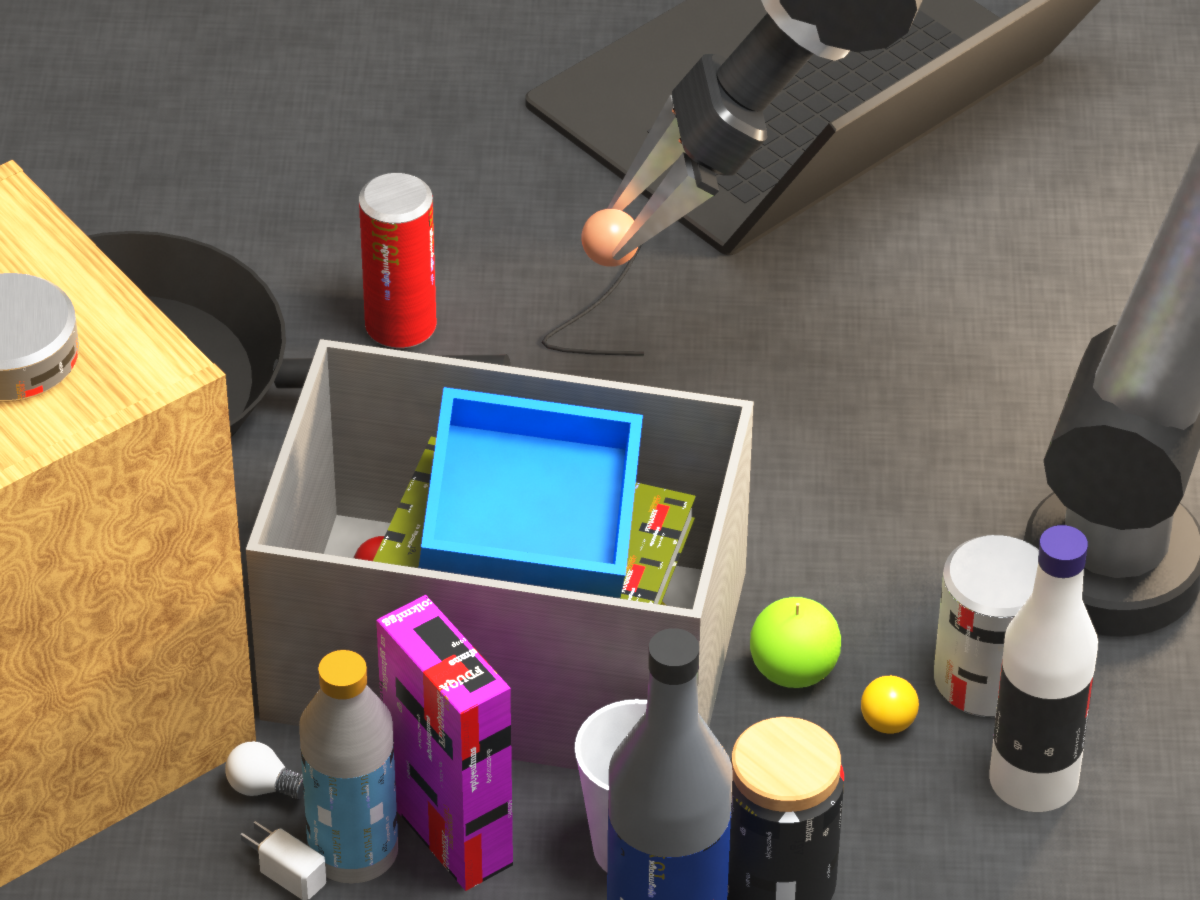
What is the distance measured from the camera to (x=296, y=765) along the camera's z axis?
108.48 inches

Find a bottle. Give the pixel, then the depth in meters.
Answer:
(1046, 682), 2.638 meters

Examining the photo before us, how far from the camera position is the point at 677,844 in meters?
2.503

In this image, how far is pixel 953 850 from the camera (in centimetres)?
270.8

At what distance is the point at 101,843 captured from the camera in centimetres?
270.8

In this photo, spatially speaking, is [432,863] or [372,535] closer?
[432,863]

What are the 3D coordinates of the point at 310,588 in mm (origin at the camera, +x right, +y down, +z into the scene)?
(-189, 90, 2676)

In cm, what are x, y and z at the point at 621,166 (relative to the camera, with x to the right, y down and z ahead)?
(1.7, -21.9, 316.1)

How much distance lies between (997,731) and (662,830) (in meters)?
0.313

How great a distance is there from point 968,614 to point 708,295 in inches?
17.87

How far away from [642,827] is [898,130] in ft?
2.595

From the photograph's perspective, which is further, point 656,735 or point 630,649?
point 630,649

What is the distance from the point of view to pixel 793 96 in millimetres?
3219

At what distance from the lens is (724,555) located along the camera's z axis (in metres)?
2.716

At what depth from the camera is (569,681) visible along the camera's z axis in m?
2.691

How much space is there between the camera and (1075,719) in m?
2.672

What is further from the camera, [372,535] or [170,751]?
[372,535]

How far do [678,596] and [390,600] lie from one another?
271mm
